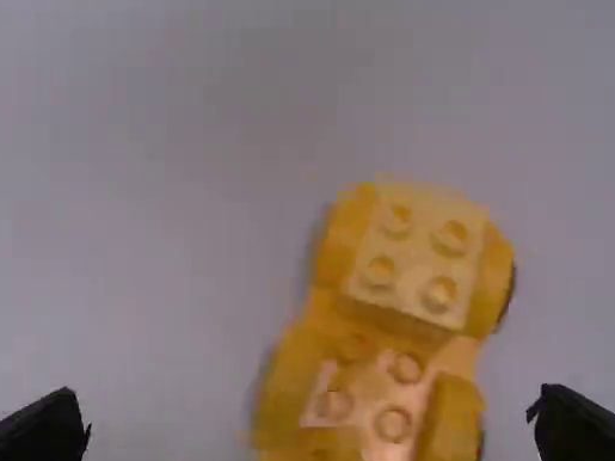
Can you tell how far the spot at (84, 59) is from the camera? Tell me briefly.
The spot at (84, 59) has a depth from the camera of 21.6 centimeters.
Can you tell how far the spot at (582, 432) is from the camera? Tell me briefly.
The spot at (582, 432) has a depth from the camera of 7.8 centimeters.
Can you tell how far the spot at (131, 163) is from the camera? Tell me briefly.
The spot at (131, 163) has a depth from the camera of 19.1 centimeters.
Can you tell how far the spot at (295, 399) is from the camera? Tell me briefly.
The spot at (295, 399) has a depth from the camera of 12.6 centimeters.
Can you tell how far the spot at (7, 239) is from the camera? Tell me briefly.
The spot at (7, 239) has a depth from the camera of 17.6 centimeters.
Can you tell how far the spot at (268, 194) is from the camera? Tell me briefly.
The spot at (268, 194) has a depth from the camera of 18.4 centimeters.
